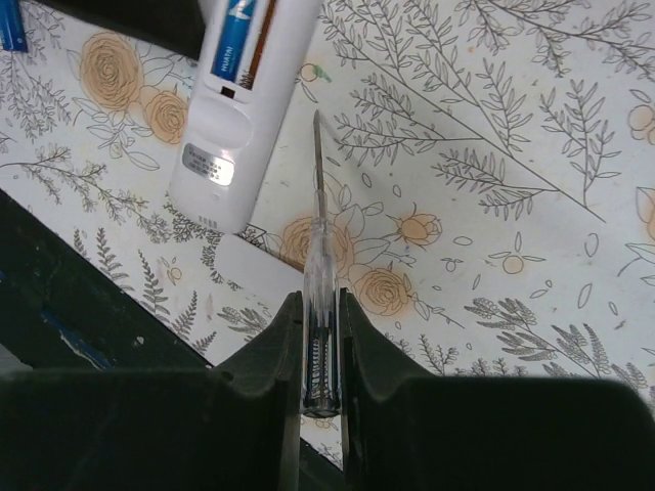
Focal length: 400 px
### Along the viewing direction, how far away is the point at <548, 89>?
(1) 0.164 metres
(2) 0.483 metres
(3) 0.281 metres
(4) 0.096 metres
1

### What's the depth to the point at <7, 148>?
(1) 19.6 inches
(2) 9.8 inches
2

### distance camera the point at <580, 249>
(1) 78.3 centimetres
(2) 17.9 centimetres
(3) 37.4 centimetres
2

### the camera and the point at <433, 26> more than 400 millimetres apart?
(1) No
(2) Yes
1

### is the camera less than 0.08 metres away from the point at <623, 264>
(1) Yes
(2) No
2

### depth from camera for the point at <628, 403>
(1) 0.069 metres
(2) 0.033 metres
2

